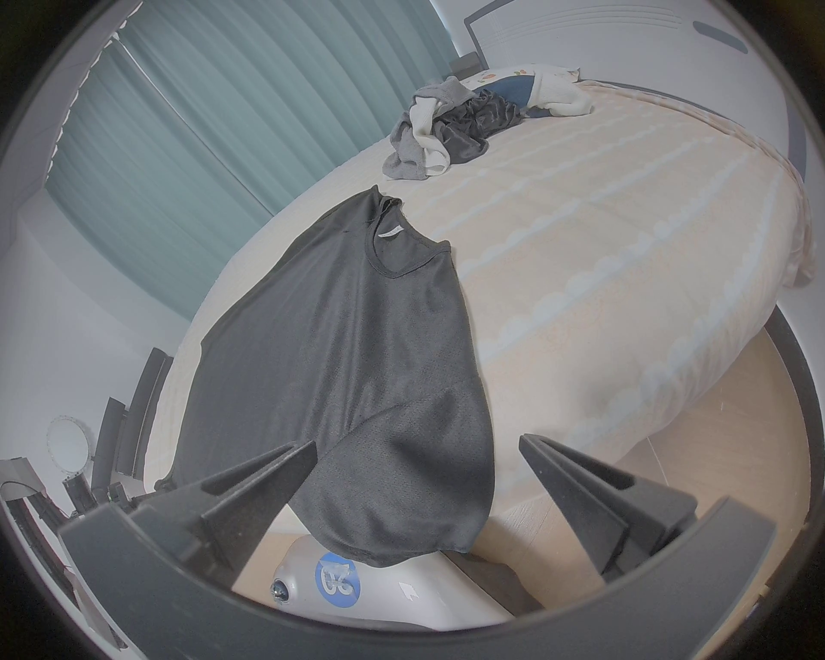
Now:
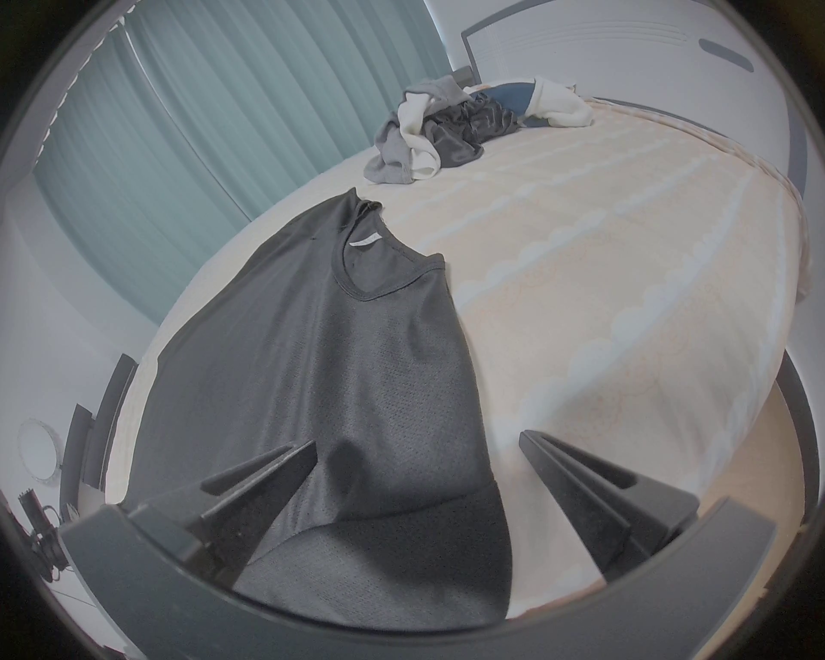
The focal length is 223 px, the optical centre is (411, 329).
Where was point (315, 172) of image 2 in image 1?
[332, 164]
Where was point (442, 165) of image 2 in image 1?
[452, 162]
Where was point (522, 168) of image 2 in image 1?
[519, 163]
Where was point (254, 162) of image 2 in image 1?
[272, 159]
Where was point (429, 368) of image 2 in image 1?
[439, 316]
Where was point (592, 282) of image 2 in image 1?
[557, 256]
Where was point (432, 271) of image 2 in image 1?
[441, 253]
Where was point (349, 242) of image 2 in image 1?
[378, 234]
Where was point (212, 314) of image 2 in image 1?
[255, 300]
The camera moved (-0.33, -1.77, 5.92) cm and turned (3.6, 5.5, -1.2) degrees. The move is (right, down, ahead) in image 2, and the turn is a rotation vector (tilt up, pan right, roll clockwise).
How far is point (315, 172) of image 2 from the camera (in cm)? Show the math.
Match in image 1: (332, 164)
Lens distortion: too large to triangulate
Depth by eye ~ 120.3 cm
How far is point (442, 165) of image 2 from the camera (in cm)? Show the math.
Match in image 1: (452, 162)
Lens distortion: too large to triangulate
Depth by eye ~ 29.0 cm
